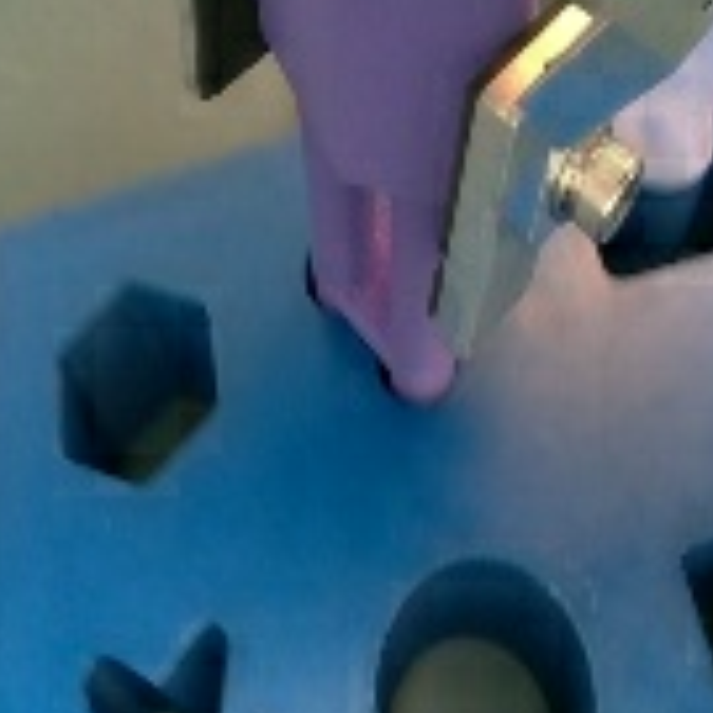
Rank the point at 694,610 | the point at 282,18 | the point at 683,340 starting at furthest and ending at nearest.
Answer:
the point at 683,340 → the point at 694,610 → the point at 282,18

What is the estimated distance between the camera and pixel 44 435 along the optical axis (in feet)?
0.64

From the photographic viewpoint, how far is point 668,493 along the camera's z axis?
0.597 ft

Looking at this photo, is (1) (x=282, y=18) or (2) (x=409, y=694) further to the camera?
(2) (x=409, y=694)

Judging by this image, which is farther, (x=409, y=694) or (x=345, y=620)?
(x=409, y=694)

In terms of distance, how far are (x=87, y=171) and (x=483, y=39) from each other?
203 mm

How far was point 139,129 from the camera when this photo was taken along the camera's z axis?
0.962ft

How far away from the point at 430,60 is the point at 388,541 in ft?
0.28

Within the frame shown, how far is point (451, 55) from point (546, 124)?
0.68 inches

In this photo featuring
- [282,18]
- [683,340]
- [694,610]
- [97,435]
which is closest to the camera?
[282,18]

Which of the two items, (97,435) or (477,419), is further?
(97,435)

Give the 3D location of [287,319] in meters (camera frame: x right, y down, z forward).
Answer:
(-0.017, -0.007, 0.202)

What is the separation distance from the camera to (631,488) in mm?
183

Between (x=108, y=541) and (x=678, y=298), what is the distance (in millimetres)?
138

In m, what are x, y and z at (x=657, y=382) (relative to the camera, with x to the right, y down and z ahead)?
(0.067, 0.004, 0.192)

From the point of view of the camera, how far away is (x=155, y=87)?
11.84 inches

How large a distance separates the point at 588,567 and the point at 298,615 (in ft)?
0.20

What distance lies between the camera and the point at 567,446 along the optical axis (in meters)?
0.19

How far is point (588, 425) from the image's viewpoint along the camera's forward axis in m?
0.19

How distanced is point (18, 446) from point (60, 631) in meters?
0.04

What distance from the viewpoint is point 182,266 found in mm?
210

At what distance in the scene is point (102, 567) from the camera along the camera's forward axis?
18.2 cm

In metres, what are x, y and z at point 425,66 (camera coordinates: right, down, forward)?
(0.010, -0.033, 0.125)
